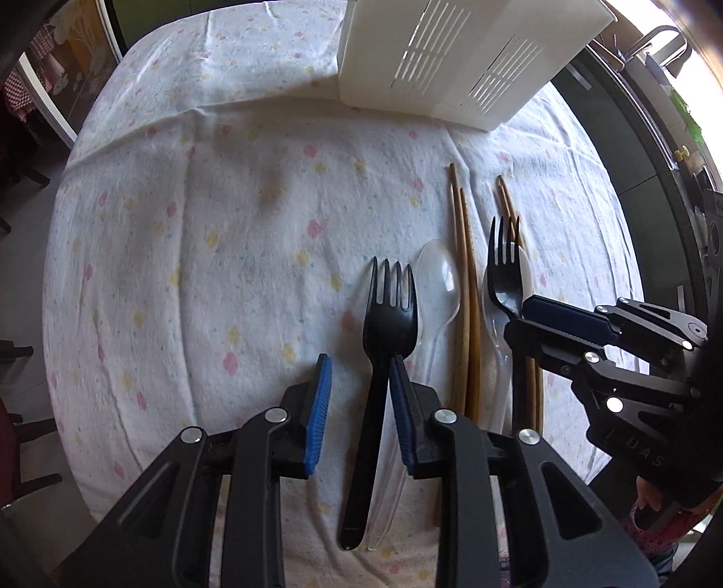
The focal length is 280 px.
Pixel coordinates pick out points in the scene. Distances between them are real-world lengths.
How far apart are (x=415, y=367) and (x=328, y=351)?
45 millimetres

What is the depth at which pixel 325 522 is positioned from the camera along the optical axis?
4.42 inches

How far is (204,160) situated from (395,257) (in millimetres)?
125

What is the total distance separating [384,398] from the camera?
0.125 m

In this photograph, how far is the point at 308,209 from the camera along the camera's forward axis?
0.454 ft

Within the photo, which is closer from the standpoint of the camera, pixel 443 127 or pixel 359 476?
pixel 359 476

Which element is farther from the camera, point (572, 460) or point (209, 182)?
point (572, 460)

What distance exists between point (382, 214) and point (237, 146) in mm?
96

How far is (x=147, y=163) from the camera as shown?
0.122 metres

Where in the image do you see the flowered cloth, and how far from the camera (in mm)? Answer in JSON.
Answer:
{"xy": [226, 217], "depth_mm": 129}

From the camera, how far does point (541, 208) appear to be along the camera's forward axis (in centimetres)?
18.0

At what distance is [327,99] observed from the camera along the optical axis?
15.4 centimetres

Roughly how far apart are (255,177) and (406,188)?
0.283 ft

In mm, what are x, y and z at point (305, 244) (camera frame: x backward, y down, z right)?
(-135, -26, -27)

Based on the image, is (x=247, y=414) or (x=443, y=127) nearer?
(x=247, y=414)

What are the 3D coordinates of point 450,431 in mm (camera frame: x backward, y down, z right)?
(-70, 39, 26)

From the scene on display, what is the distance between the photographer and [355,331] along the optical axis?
13.4cm

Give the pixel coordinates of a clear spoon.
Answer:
(437, 280)

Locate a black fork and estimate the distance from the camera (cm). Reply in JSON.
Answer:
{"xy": [384, 343], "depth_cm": 12.4}

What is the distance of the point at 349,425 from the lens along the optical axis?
0.125 meters
